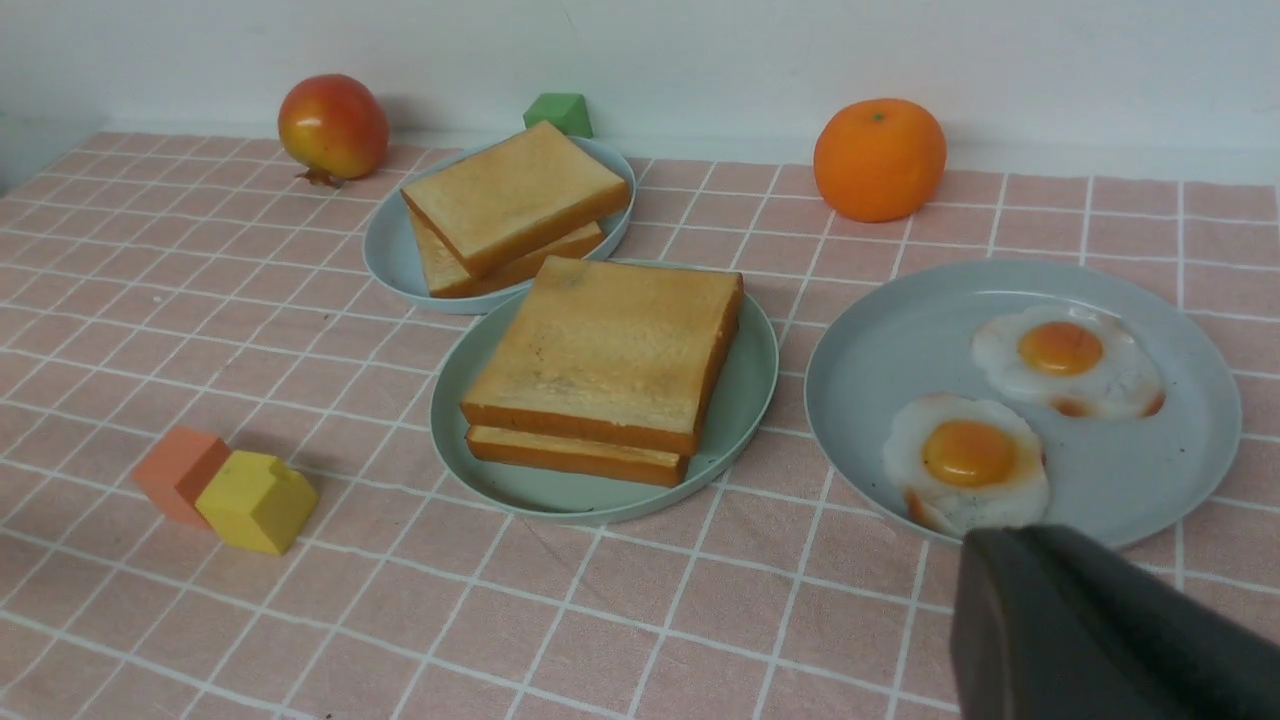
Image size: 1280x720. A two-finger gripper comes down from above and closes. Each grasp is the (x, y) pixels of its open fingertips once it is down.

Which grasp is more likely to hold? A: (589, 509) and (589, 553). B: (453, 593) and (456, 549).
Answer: A

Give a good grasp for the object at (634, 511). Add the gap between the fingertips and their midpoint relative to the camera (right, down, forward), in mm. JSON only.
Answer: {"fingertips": [[602, 557], [623, 501]], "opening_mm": 32, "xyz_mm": [-21, 70, 419]}

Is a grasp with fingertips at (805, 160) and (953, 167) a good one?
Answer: Yes

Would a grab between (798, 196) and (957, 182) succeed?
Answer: No

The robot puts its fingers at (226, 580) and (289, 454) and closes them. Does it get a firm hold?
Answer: Yes

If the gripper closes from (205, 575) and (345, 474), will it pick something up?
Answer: Yes

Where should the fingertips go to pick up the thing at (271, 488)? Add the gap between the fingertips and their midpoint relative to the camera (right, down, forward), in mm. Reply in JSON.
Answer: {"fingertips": [[231, 586], [296, 450]], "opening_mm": 84, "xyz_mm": [-199, 70, 461]}

